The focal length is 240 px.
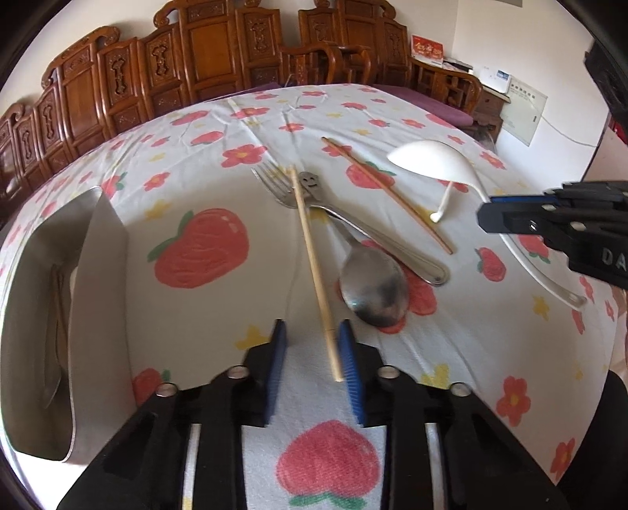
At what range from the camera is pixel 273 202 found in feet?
0.634

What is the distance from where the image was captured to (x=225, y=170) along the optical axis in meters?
0.225

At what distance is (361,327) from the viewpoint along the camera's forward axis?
13.1 cm

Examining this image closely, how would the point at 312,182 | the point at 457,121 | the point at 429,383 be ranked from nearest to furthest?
the point at 429,383, the point at 312,182, the point at 457,121

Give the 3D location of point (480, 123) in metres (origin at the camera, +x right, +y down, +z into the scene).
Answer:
(1.009, -0.870, 1.008)

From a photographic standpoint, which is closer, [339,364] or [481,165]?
[339,364]

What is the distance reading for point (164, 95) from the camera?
0.729 m

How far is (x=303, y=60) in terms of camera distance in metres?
0.653

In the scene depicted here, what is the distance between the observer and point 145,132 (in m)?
0.343

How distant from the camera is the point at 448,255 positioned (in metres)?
0.164

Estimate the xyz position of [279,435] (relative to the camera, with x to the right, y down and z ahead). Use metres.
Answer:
(-0.016, 0.081, 0.095)

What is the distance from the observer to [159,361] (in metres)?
0.112

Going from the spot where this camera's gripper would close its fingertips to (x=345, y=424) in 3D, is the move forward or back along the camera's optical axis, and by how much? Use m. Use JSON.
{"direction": "back", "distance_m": 0.032}

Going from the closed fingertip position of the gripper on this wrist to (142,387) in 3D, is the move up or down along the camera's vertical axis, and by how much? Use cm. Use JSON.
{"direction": "down", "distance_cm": 3.5}

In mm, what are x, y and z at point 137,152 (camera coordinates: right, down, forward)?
(-289, -187, 283)

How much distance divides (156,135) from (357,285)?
437mm

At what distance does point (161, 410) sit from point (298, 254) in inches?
4.92

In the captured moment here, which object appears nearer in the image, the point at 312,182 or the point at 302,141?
the point at 312,182

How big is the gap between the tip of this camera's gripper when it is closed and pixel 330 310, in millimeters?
15

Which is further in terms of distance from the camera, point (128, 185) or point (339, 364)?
point (128, 185)

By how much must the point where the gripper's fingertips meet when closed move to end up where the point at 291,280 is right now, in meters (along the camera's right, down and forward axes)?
(-0.014, -0.027, 0.018)

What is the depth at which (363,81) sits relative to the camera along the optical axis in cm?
60.1

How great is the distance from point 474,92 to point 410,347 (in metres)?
1.306

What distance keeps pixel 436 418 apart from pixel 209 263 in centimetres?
15.6

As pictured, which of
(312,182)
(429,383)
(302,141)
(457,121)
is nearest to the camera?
(429,383)

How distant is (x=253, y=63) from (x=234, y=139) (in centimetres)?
95.9

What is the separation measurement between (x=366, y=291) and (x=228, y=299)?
0.082 metres
